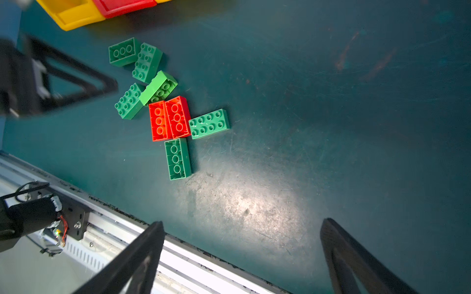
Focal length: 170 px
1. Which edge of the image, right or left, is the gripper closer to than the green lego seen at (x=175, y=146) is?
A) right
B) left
A
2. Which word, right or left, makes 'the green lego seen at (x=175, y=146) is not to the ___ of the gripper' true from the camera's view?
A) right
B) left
A
